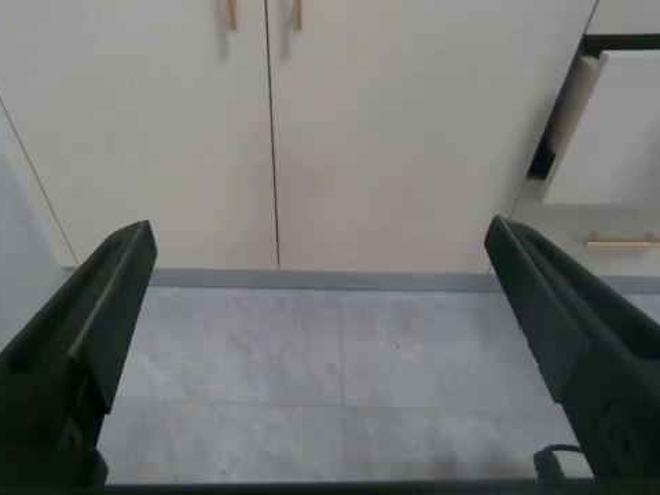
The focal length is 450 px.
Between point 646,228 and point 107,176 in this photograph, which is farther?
point 646,228

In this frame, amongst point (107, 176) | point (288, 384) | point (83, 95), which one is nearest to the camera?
point (83, 95)

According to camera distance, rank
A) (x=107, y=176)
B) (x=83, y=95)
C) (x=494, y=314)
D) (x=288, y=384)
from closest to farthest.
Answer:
(x=83, y=95) < (x=107, y=176) < (x=288, y=384) < (x=494, y=314)

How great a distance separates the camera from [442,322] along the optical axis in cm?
89.5

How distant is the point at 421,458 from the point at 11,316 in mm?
677

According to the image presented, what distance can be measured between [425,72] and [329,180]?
0.669ft

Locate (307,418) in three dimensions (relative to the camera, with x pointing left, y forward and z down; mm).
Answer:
(39, 744, 284)

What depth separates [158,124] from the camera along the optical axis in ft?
2.02

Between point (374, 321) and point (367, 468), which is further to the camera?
point (374, 321)

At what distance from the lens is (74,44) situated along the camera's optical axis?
536mm

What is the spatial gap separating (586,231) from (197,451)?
2.417 ft

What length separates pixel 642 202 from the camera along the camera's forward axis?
699 millimetres

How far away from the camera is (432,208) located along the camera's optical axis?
743 mm

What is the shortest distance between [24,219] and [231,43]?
1.451ft

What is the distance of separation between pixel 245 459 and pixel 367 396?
0.23m

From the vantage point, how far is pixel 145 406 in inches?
29.12

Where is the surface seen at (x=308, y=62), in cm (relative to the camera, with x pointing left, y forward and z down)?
(2.8, 57.2, -23.3)

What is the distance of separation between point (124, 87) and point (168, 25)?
0.11 m

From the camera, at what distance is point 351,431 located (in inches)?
28.87

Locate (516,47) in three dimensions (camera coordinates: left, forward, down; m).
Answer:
(-0.225, 0.572, -0.243)

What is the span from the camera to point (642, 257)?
2.803 feet

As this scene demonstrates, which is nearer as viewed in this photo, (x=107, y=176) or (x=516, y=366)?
(x=107, y=176)

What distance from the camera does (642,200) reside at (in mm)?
694
